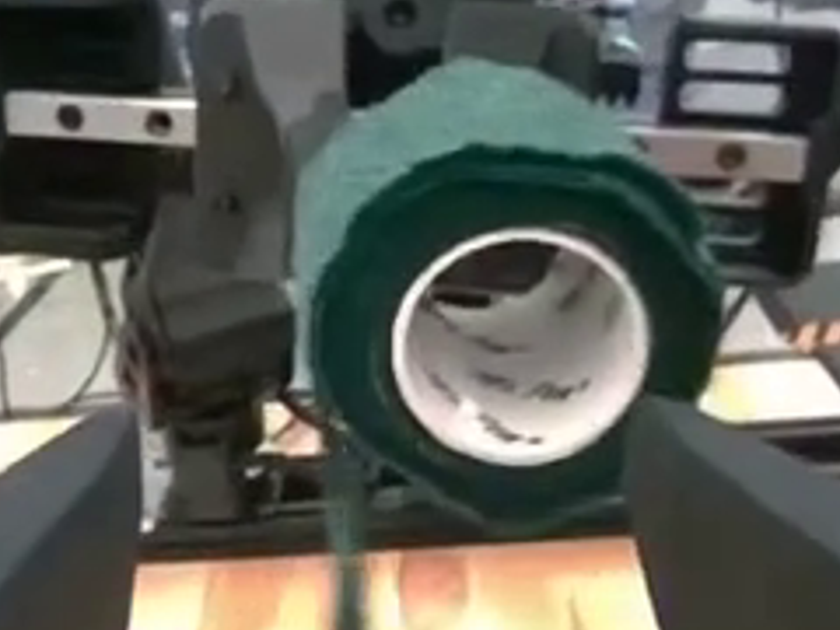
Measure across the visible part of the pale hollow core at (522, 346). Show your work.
True span: about 3.0 cm
Edge pixels: (393, 346), (649, 346)
Span in the image = 649 - 393 = 256 px
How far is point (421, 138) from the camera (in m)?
0.135
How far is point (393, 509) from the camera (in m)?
0.594
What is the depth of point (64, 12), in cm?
24.4
